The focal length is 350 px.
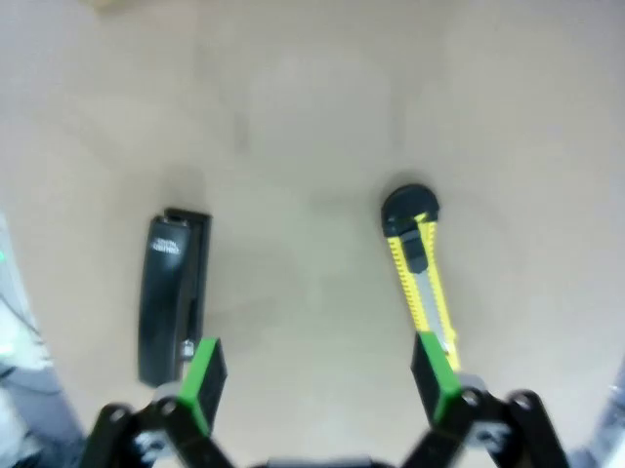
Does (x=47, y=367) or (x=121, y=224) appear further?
(x=47, y=367)

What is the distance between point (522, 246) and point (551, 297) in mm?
58

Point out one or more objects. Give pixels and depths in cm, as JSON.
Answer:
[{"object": "knife", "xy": [420, 277], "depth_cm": 22.8}, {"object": "stapler", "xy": [174, 297], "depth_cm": 20.0}]

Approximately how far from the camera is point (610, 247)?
222mm

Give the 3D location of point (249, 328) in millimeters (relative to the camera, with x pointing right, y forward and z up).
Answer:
(-47, 251, -64)

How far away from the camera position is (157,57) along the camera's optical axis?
7.79 inches

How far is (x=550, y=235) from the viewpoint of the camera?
0.730 feet

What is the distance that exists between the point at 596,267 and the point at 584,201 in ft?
0.202

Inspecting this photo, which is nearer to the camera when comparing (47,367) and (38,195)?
(38,195)

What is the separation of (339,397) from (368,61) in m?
0.247

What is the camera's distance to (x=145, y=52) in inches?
7.74

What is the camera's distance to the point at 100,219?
231mm

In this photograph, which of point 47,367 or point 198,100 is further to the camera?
point 47,367

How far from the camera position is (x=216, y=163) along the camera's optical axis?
0.714 ft

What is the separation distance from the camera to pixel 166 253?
197 mm

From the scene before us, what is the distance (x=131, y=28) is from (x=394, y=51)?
178 mm

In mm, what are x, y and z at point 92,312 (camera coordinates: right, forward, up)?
(-186, 255, -61)

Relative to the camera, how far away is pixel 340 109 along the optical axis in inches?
8.11
